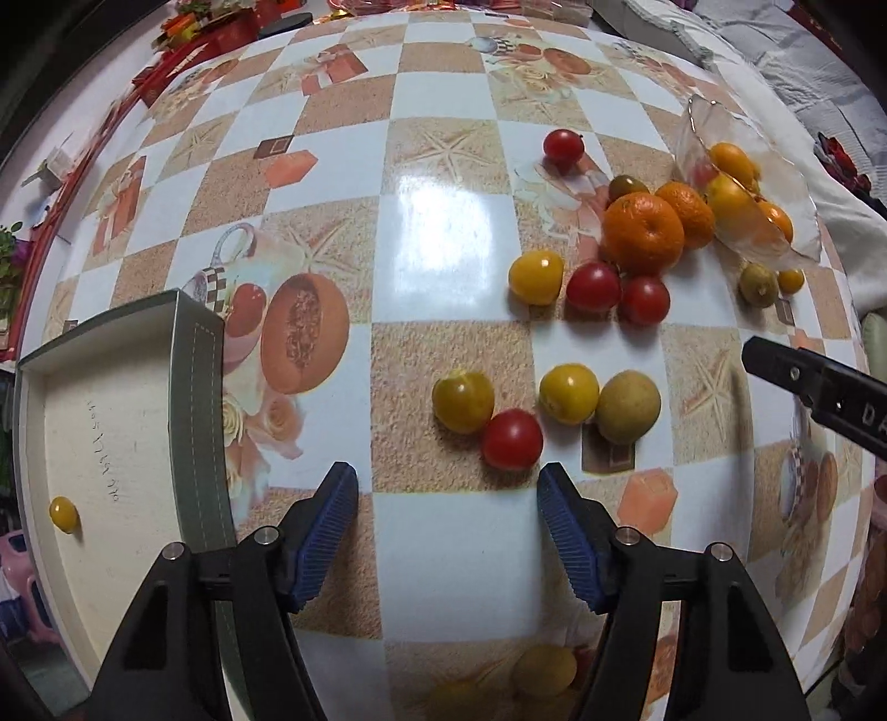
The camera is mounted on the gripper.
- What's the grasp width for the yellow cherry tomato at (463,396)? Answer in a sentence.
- The estimated width of the yellow cherry tomato at (463,396) is 2.0 centimetres.
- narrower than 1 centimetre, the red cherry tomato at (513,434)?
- no
